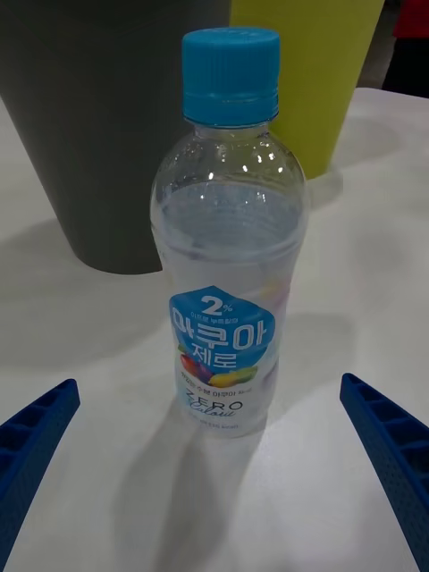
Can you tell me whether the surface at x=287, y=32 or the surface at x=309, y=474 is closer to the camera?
The surface at x=309, y=474.
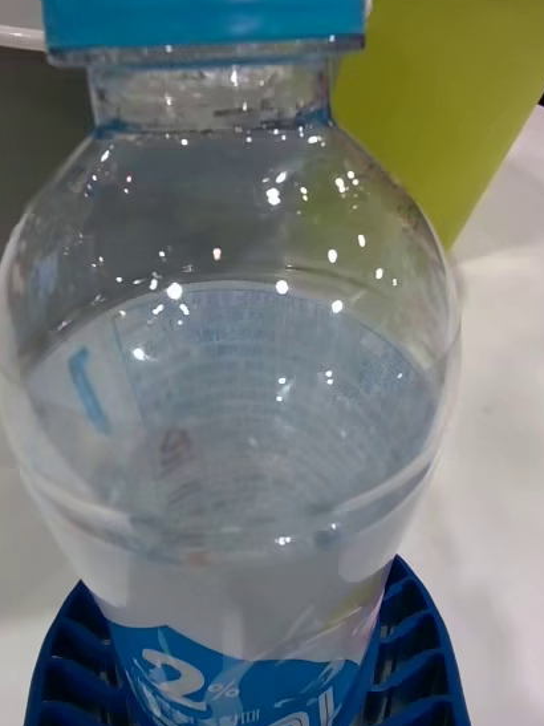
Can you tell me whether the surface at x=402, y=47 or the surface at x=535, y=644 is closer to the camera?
The surface at x=535, y=644.
